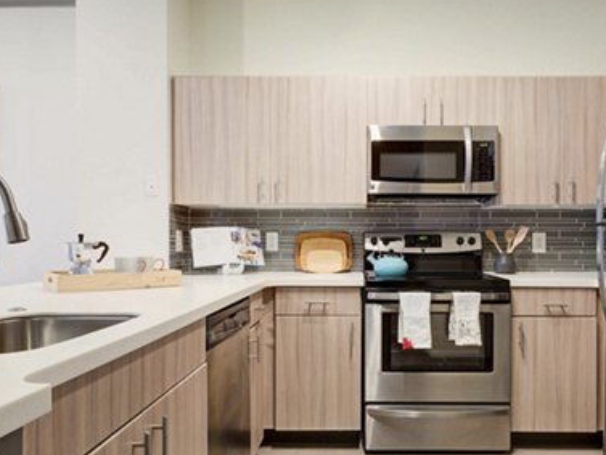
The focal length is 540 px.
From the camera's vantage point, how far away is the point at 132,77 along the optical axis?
303cm

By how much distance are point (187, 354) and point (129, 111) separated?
1919mm

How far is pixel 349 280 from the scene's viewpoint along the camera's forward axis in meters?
2.85

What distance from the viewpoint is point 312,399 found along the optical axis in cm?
281

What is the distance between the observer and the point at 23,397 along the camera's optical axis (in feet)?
1.97

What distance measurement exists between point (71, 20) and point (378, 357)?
2770 millimetres

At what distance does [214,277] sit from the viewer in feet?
9.58

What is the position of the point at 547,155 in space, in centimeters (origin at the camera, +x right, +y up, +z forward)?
(136, 40, 298)

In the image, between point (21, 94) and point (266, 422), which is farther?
point (21, 94)

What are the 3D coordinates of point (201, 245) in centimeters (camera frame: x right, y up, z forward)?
(-58, -10, 313)

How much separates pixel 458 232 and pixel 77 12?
2.50 metres

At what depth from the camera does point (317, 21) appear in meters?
3.36

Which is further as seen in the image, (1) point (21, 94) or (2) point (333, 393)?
(1) point (21, 94)

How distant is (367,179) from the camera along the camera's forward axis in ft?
9.97

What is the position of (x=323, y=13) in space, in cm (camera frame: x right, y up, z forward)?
(13, 131, 336)

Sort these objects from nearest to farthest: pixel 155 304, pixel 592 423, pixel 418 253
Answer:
pixel 155 304, pixel 592 423, pixel 418 253

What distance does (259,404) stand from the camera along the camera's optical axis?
266cm

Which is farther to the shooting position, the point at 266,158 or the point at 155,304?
the point at 266,158

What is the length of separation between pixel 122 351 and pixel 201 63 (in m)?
2.68

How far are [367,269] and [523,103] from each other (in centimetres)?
129

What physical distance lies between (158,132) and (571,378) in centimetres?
255

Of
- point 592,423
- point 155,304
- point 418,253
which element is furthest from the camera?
point 418,253

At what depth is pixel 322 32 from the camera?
3358mm
